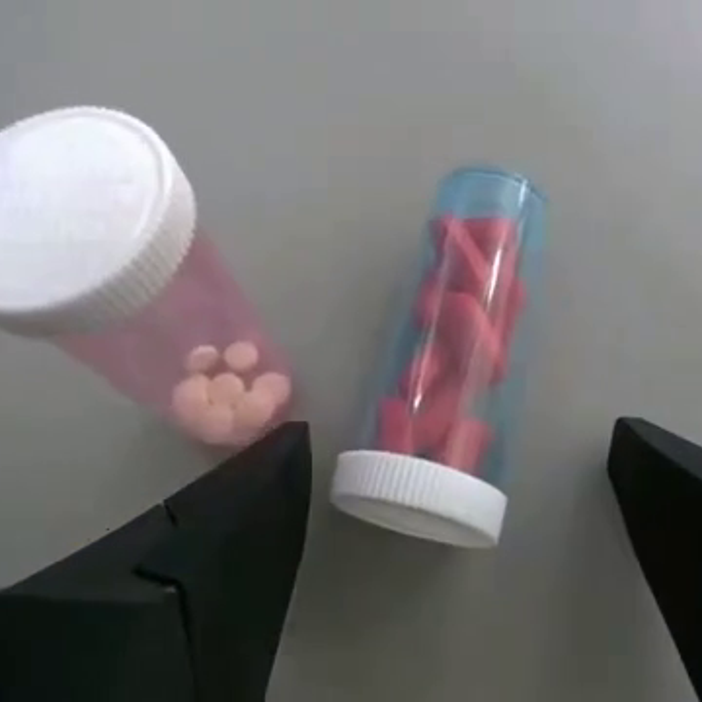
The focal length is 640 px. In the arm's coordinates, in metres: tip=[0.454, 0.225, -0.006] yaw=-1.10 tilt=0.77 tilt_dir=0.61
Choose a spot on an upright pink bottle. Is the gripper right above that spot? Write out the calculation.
Upright pink bottle: pixel (96, 256)
Spot straight below the gripper: (480, 457)
Error right in the picture: about -0.032 m
Error up in the picture: about 0.005 m
Picture right, in the arm's axes = (cos(yaw), sin(yaw)) = (cos(-1.10), sin(-1.10)) = (0.454, -0.891)
Picture up, in the arm's axes = (-sin(yaw), cos(yaw)) = (0.891, 0.454)
Move = error right * picture right + error up * picture up = -0.032 * (0.454, -0.891) + 0.005 * (0.891, 0.454) = (-0.010, 0.031) m
Goal = tip + move = (0.454, 0.225) + (-0.010, 0.031) = (0.444, 0.256) m
Length of the move = sqrt((-0.010)^2 + 0.031^2) = 0.033 m
Lined up (within 0.02 m)? 0.033 >= 0.02, so no
